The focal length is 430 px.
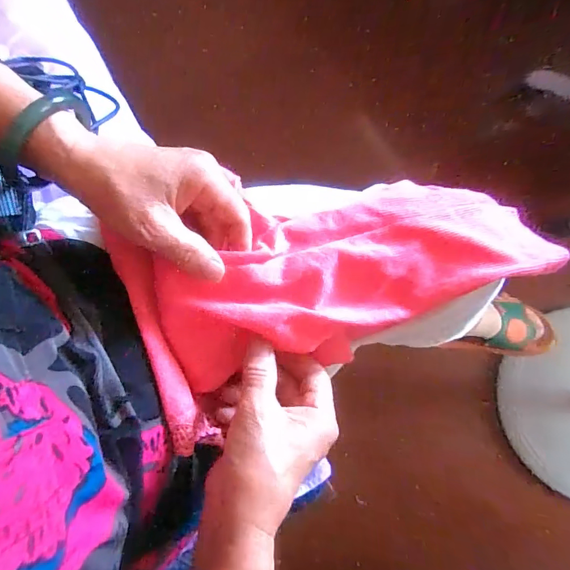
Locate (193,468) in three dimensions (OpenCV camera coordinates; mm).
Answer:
(-69, 132, 306)

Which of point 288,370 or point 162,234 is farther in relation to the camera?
point 288,370

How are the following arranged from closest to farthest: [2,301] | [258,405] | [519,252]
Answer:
[2,301] < [258,405] < [519,252]

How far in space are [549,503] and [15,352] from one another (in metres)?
1.09

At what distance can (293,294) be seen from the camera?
294 mm

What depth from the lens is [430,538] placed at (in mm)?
877

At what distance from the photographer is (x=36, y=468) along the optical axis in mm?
176

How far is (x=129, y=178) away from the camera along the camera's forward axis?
0.746 ft

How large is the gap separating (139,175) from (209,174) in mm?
42

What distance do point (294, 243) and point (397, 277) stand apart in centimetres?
7.7

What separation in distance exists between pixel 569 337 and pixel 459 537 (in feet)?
1.59

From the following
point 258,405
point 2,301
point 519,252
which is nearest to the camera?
point 2,301

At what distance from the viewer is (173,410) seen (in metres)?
0.28

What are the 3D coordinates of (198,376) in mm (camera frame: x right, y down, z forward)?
(-64, 65, 299)

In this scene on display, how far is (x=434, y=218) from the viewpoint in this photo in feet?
1.09

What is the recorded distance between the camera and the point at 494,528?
2.906 feet

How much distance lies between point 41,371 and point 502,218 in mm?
344

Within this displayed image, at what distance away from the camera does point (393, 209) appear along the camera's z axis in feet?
1.09

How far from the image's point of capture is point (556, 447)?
38.58 inches

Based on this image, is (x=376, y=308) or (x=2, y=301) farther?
(x=376, y=308)

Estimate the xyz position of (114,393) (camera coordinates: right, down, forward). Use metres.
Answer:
(-0.107, 0.067, 0.251)

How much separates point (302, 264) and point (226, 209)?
70 millimetres
